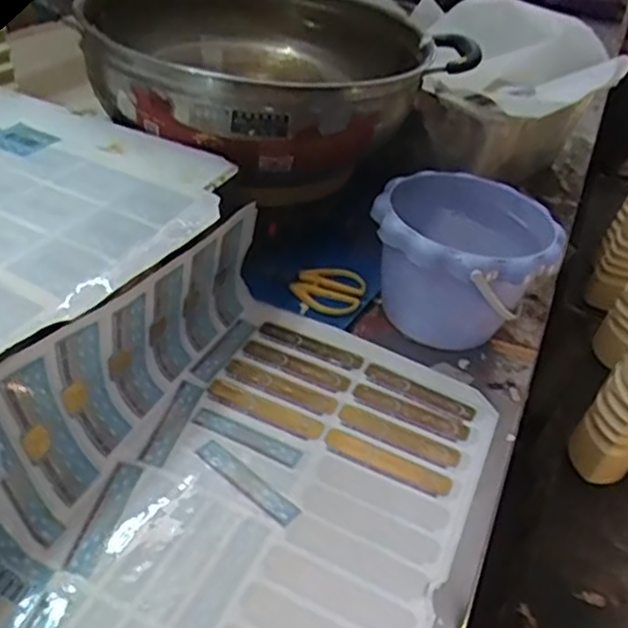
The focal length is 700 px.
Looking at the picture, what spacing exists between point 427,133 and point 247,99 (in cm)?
25.4

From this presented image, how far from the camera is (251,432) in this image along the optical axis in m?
0.508

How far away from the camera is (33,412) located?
41.8 cm

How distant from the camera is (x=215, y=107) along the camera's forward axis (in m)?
0.535

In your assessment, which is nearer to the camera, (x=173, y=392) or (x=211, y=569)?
(x=211, y=569)

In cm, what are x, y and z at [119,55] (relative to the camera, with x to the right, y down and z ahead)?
(-15.3, -20.3, 54.1)

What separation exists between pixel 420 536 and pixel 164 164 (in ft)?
1.072

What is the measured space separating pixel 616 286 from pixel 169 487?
1013 millimetres

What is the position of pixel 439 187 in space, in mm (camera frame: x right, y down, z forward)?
(119, -120, 669)

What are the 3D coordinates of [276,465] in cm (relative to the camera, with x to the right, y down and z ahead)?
(-2.6, 10.6, 48.8)

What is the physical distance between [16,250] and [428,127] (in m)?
0.482

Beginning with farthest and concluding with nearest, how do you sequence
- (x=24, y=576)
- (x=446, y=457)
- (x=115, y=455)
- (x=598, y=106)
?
(x=598, y=106), (x=446, y=457), (x=115, y=455), (x=24, y=576)

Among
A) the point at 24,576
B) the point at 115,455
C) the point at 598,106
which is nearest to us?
the point at 24,576

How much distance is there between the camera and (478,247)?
2.239ft

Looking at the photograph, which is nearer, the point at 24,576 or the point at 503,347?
the point at 24,576

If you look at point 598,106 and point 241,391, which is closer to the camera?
point 241,391

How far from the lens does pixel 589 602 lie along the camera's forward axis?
75.4 cm

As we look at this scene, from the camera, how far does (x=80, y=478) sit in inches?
17.58

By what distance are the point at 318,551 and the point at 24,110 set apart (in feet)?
1.410

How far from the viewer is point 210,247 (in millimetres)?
534

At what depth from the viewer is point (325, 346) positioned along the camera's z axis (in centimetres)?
59.7

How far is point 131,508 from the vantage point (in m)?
0.441

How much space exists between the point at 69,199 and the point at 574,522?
26.33 inches
